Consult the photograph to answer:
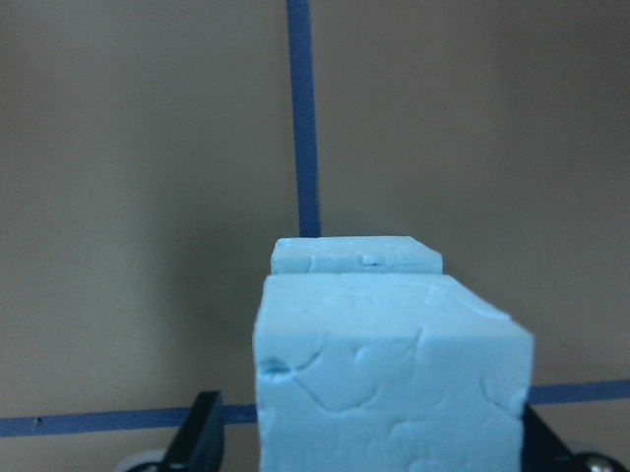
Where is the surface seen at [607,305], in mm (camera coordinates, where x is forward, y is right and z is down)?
(218, 139, 32)

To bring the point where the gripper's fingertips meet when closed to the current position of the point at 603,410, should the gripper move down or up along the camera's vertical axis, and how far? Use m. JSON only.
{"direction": "down", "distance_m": 0.028}

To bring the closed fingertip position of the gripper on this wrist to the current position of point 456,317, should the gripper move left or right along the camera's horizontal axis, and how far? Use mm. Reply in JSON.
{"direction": "right", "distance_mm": 24}

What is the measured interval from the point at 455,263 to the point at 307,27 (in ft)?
0.42

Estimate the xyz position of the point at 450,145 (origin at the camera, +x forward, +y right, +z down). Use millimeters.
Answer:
(209, 61, -42)

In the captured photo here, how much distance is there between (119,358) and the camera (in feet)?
0.73

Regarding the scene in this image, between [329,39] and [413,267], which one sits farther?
[329,39]

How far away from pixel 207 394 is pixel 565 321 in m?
0.17

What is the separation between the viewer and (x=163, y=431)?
227 millimetres

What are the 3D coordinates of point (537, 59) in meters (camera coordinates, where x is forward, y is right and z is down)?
(0.204, 0.098, -0.080)

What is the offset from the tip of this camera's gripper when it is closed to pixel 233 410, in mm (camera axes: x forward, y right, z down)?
(65, -54, 28)

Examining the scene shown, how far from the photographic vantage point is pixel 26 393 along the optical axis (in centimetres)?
22.4

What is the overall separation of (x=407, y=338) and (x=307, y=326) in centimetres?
2.2

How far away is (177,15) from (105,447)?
210 mm

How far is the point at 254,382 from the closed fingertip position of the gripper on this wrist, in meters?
0.08

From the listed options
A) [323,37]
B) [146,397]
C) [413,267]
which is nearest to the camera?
[413,267]

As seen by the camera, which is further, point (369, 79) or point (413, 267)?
point (369, 79)

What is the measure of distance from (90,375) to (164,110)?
0.436 feet

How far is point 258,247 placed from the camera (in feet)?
0.70

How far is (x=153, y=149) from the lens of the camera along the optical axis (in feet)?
0.69

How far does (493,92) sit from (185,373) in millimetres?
196

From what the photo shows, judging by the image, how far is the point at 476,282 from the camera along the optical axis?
0.22m

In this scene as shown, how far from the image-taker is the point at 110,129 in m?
0.21

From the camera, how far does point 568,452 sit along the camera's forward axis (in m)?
0.11

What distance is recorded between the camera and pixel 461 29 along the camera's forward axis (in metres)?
0.20

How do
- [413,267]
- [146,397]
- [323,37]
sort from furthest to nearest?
[146,397]
[323,37]
[413,267]

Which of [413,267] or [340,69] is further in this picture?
[340,69]
